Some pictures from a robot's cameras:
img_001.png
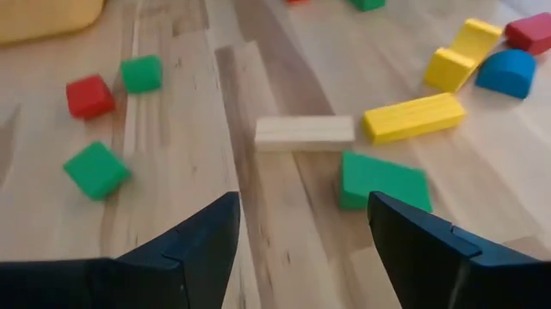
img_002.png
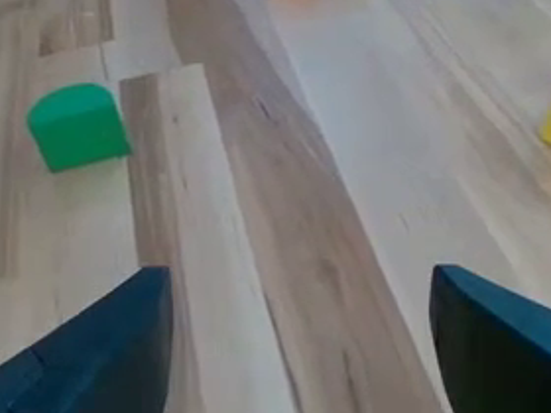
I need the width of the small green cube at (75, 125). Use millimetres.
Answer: ~39 mm
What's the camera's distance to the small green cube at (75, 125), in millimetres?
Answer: ~273 mm
